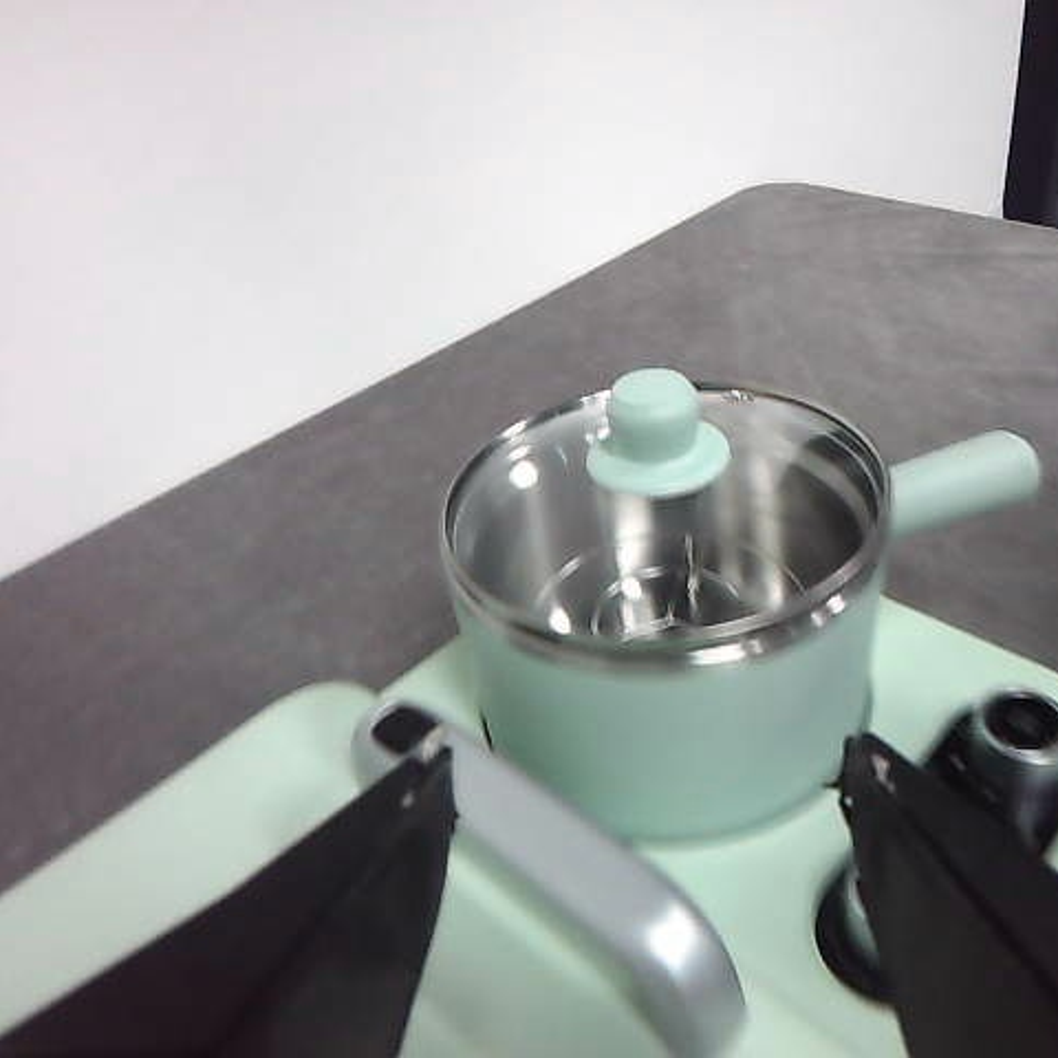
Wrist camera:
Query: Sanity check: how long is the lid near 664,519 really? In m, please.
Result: 0.15 m.
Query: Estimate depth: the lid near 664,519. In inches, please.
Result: 14 in.
